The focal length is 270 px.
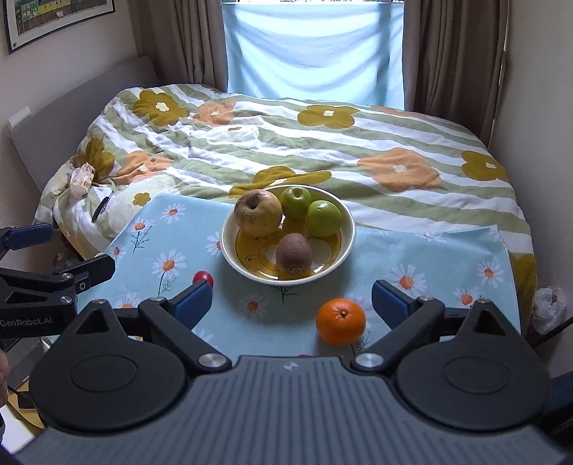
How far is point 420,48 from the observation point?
3.439 ft

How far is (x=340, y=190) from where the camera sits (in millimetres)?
751

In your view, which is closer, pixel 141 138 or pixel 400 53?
pixel 141 138

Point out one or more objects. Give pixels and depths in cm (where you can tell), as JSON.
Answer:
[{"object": "wrinkled brown apple", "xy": [257, 213], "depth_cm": 37.2}, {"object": "kiwi", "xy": [294, 252], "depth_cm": 34.5}, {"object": "white bag", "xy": [550, 304]}, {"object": "small red fruit", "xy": [202, 276]}]

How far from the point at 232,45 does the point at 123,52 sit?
29.09 inches

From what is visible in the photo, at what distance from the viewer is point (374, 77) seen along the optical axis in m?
1.352

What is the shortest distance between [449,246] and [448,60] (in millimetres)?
1199

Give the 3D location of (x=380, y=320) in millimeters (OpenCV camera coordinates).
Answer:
(114, 127, 307)

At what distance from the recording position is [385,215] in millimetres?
688

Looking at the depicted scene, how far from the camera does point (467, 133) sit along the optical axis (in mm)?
1048

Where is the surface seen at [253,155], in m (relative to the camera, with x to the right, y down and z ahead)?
(-0.137, -0.244, 0.969)

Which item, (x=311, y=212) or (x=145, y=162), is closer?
(x=311, y=212)

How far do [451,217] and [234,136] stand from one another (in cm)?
87.3

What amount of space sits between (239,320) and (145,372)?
292 mm

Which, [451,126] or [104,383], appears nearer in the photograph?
[104,383]

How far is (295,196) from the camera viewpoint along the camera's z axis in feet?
1.364

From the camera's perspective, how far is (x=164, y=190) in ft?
2.764

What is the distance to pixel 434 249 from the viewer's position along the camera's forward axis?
1.240ft
